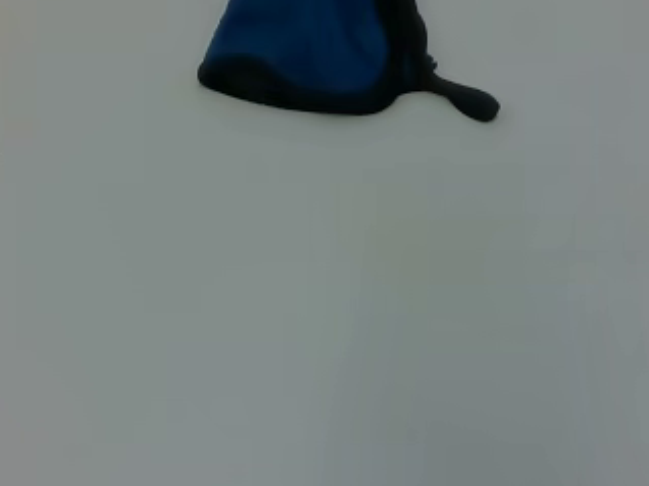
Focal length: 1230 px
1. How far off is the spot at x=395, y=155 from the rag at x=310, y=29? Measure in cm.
8.2 centimeters.
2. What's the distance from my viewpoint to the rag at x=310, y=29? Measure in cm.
62.7 centimeters.
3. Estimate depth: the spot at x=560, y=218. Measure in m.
0.582 meters.
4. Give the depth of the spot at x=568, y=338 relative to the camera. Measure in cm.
54.4 centimeters.
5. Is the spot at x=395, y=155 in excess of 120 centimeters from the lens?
No.
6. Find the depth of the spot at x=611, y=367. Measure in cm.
53.7 centimeters.
